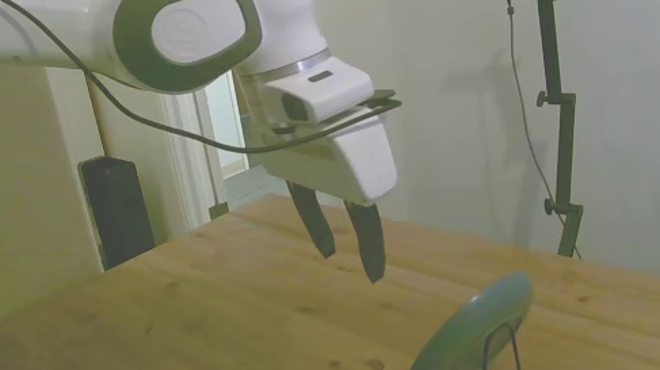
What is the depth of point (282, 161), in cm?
54.5
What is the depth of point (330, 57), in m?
0.48
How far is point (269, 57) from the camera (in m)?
0.45
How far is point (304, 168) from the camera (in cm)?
51.0
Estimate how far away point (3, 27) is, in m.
0.43
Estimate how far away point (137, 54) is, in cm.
38.9
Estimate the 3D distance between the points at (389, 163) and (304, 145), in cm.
9.2
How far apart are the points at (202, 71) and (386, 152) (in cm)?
16.1
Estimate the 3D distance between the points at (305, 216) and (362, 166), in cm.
16.6
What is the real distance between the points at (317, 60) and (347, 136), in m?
0.08
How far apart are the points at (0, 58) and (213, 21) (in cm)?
18.9
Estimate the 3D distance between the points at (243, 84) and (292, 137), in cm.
7.0
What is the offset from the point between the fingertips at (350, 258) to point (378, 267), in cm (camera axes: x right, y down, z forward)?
2.7, 0.0, -3.9
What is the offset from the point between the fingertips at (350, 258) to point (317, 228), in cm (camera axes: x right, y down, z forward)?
-3.5, -2.7, 2.2
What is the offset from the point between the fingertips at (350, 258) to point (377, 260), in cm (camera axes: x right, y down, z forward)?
2.6, -0.7, -4.2
